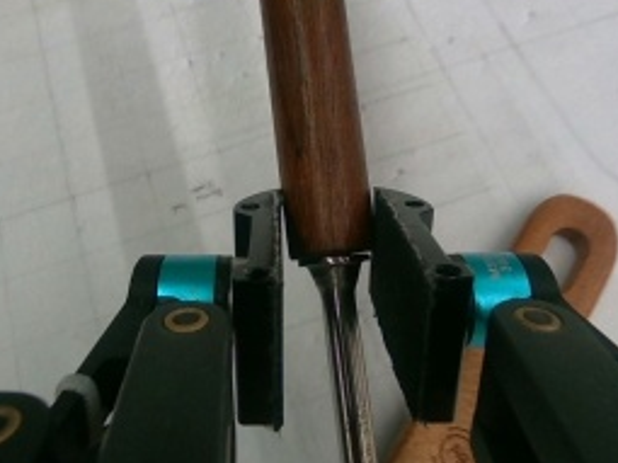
Give the depth of the spot at (524, 10) relative to the camera. Answer: ~18.2 cm
Please verify whether the lens is less than 9 cm from the spot at (187, 81). True or false? Answer: False
Give me the depth of the spot at (558, 178). Answer: ~16.1 cm
Of the spot at (529, 304) and the spot at (456, 112), which sits deeper in the scene? Answer: The spot at (456, 112)
I'd like the distance from the camera to the spot at (418, 127). Answer: ~16.6 cm
What's the length of the vector from the spot at (187, 81) to the spot at (558, 178)? Answer: ~12.0 cm
depth of the spot at (321, 95) Answer: ~9.0 cm
